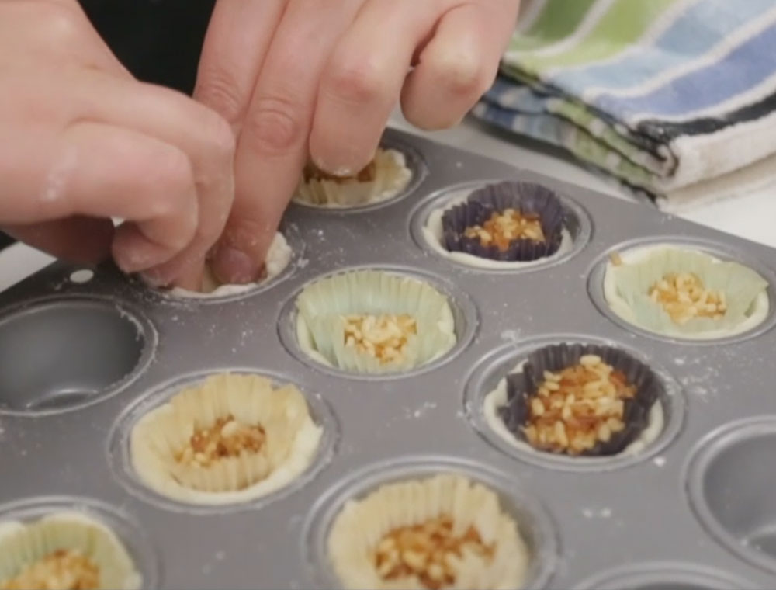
distance from camera to the purple cupcake liner @ 568,359: 43.6 centimetres.
distance from camera to the fluted paper liner @ 230,470: 40.7 centimetres.
object length the fluted paper liner @ 230,470: 4.3 centimetres.
